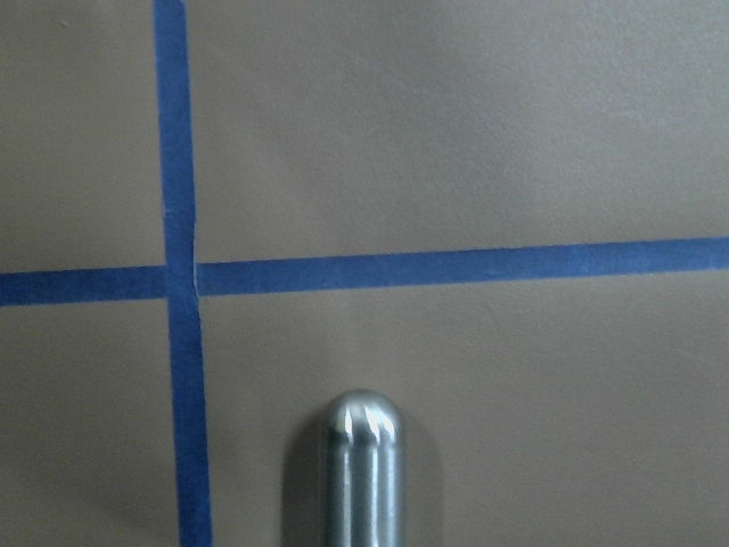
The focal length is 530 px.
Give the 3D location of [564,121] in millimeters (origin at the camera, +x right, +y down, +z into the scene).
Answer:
(59, -46, 158)

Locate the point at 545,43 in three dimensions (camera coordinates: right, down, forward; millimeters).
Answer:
(54, -69, 158)

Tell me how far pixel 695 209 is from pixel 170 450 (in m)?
0.173

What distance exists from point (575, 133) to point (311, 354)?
0.337ft

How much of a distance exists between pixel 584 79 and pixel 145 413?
0.164 meters

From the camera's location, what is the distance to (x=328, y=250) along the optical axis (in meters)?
0.158

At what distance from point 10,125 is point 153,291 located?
6.5 centimetres

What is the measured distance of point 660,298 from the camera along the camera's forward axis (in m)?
0.158

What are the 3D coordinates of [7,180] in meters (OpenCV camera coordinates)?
(-0.106, -0.029, 0.157)

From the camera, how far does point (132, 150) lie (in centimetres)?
15.7

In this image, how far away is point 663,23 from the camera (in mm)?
158

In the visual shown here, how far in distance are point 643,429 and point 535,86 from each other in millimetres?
107

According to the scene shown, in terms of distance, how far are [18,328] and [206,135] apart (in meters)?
0.080

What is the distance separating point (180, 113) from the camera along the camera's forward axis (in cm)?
15.7

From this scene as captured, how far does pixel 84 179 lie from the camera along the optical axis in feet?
0.515

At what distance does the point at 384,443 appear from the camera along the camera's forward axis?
0.463 feet

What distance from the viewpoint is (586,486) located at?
15.8 cm

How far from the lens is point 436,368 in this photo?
0.158 m
